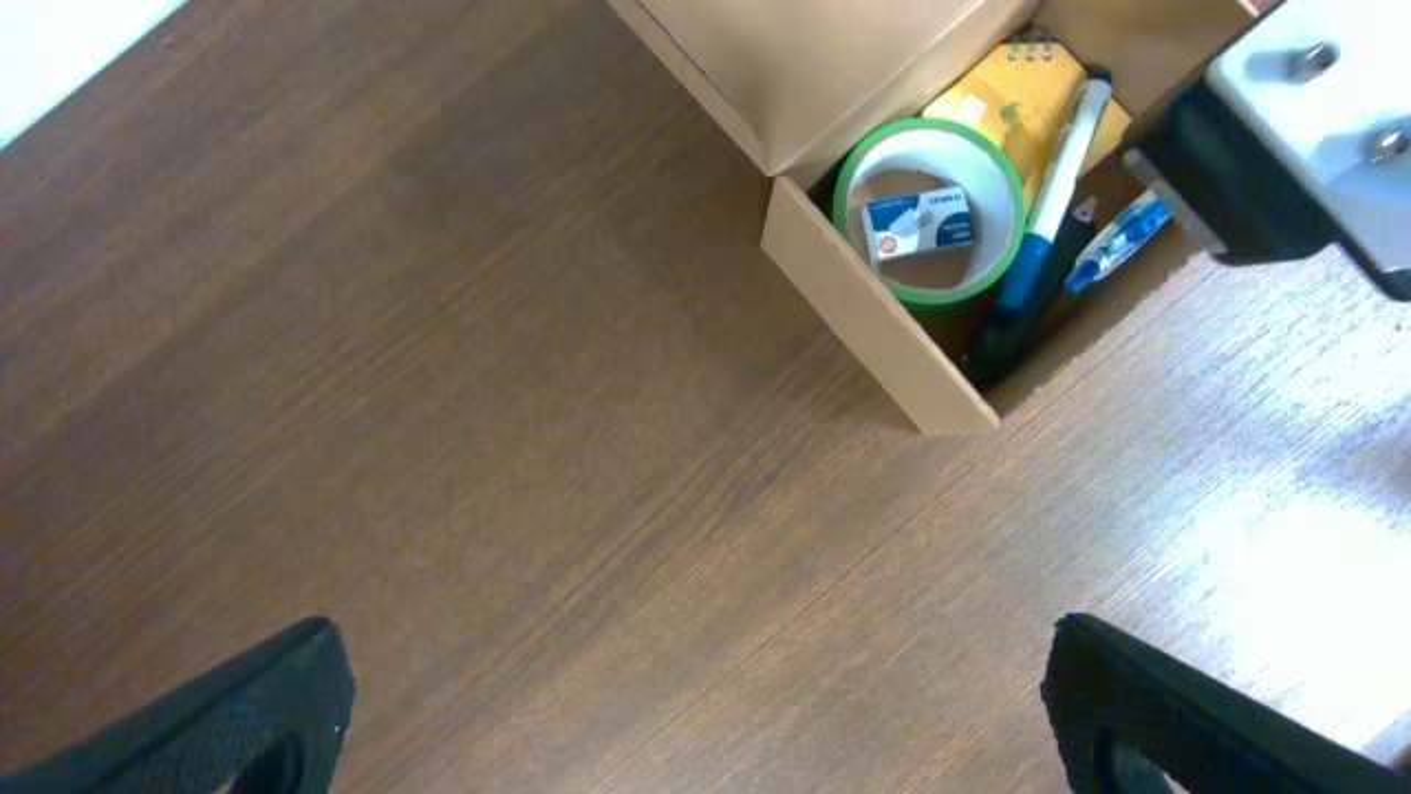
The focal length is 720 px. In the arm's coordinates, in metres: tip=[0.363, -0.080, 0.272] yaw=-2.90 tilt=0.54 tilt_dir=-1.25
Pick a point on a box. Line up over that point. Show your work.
Box: pixel (805, 69)
Where the gripper would land: (729, 509)
Gap right in the image ≈ 0.030 m
Gap up in the image ≈ 0.184 m
Image right, in the arm's axes = (cos(yaw), sin(yaw)) = (cos(-2.90), sin(-2.90)) = (-0.971, -0.239)
Image up, in the arm's axes = (-sin(yaw), cos(yaw)) = (0.239, -0.971)
Move = gap right × image right + gap up × image up = 0.030 × (-0.971, -0.239) + 0.184 × (0.239, -0.971) = (0.015, -0.186) m
Target = tip + move = (0.363, -0.080) + (0.015, -0.186) = (0.378, -0.266) m
Distance to move = √(0.015² + (-0.186)²) = 0.187 m
Already lined up (within 0.02 m)? 0.187 ≥ 0.02, so no
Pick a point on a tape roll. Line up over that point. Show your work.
Tape roll: pixel (933, 146)
Where the gripper would land: (729, 509)
Gap right in the image ≈ 0.100 m
Gap up in the image ≈ 0.182 m
Image right, in the arm's axes = (cos(yaw), sin(yaw)) = (cos(-2.90), sin(-2.90)) = (-0.971, -0.239)
Image up, in the arm's axes = (-sin(yaw), cos(yaw)) = (0.239, -0.971)
Move = gap right × image right + gap up × image up = 0.100 × (-0.971, -0.239) + 0.182 × (0.239, -0.971) = (-0.054, -0.201) m
Target = tip + move = (0.363, -0.080) + (-0.054, -0.201) = (0.309, -0.281) m
Distance to move = √((-0.054)² + (-0.201)²) = 0.208 m
Already lined up (within 0.02 m)? 0.208 ≥ 0.02, so no
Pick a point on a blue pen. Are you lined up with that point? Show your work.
Blue pen: pixel (1061, 179)
Where the gripper would land: (729, 509)
Gap right in the image ≈ 0.157 m
Gap up in the image ≈ 0.162 m
Image right, in the arm's axes = (cos(yaw), sin(yaw)) = (cos(-2.90), sin(-2.90)) = (-0.971, -0.239)
Image up, in the arm's axes = (-sin(yaw), cos(yaw)) = (0.239, -0.971)
Move = gap right × image right + gap up × image up = 0.157 × (-0.971, -0.239) + 0.162 × (0.239, -0.971) = (-0.114, -0.195) m
Target = tip + move = (0.363, -0.080) + (-0.114, -0.195) = (0.249, -0.275) m
Distance to move = √((-0.114)² + (-0.195)²) = 0.226 m
Lined up (within 0.02 m)? 0.226 ≥ 0.02, so no
